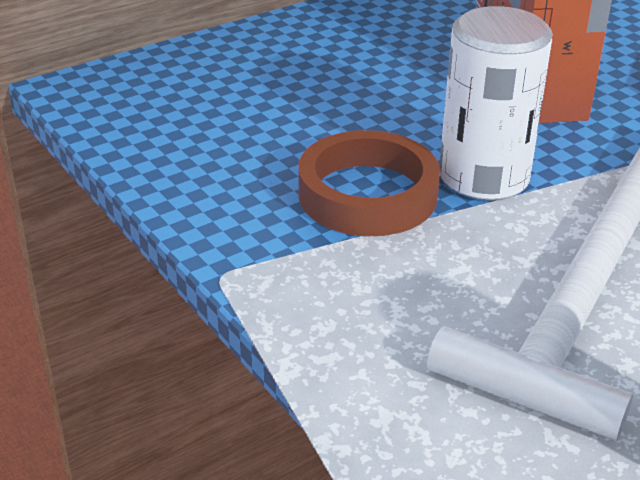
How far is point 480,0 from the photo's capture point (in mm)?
926

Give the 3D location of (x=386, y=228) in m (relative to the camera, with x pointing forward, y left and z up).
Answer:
(0.714, -0.045, 0.008)

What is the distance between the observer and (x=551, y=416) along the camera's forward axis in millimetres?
581

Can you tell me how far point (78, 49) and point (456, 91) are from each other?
0.360m

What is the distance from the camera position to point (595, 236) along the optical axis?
2.228ft

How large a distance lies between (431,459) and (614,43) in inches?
21.11

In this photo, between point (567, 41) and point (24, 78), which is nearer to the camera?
point (567, 41)

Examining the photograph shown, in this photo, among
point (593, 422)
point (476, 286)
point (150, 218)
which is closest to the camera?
point (593, 422)

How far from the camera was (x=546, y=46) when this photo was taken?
690 mm

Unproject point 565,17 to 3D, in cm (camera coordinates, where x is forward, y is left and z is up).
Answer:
(78.8, -18.3, 16.6)

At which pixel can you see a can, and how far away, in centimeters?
(493,101), 70.0 centimeters

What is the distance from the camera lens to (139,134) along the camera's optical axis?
822 millimetres

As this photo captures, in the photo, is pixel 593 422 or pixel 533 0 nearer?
pixel 593 422

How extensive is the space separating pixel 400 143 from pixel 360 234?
0.089m

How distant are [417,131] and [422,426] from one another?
12.38 inches

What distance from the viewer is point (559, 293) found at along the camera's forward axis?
2.081 ft

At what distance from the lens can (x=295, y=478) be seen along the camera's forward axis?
4.683ft

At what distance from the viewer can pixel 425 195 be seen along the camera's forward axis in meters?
0.717
